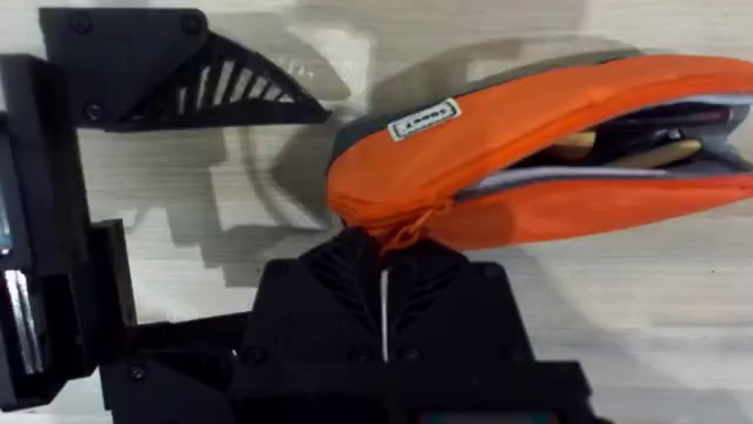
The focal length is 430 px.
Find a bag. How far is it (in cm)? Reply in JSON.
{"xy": [459, 172], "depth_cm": 19.1}
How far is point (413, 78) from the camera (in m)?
0.264
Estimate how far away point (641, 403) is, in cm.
34.6
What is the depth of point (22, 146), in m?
0.134
